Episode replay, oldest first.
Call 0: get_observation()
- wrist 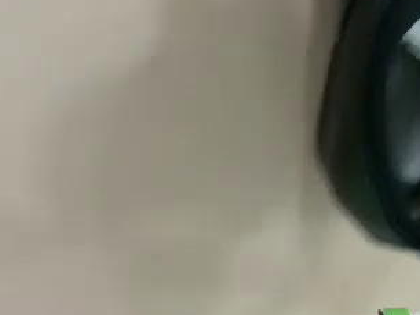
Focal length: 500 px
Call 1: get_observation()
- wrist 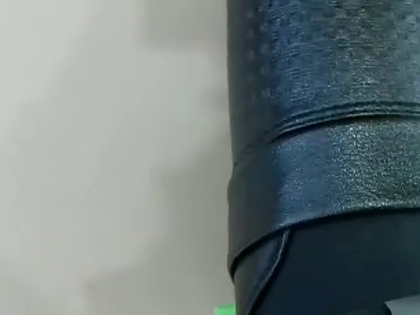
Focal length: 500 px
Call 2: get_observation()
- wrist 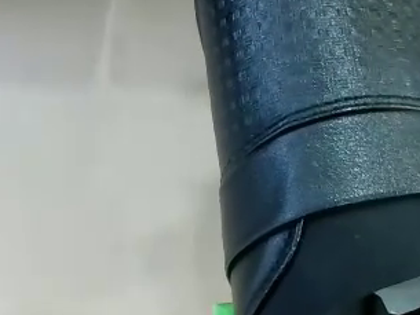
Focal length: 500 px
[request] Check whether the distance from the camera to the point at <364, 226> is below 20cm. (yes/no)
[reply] yes
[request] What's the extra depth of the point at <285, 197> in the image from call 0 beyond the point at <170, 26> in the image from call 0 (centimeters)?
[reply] 3.6
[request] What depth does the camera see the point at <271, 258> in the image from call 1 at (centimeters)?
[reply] 10.1
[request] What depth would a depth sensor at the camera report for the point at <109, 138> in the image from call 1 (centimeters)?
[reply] 18.3
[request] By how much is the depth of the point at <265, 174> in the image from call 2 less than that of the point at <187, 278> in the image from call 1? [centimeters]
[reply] 8.7
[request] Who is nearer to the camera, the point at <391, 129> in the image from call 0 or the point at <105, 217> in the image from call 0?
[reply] point at <391, 129> in the image from call 0
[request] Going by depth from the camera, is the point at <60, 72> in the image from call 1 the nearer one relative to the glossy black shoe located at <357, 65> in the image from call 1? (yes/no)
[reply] no
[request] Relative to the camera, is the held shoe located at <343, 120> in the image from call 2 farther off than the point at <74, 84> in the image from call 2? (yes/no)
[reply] no
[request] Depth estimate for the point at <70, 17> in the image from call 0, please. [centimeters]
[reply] 21.7
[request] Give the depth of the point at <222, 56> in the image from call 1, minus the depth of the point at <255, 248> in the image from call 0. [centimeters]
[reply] -9.1
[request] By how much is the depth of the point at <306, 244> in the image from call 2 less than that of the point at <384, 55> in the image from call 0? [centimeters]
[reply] 5.6
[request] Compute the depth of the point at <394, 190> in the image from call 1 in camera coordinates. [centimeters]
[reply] 9.4
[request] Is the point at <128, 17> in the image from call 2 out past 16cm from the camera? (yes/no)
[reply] yes
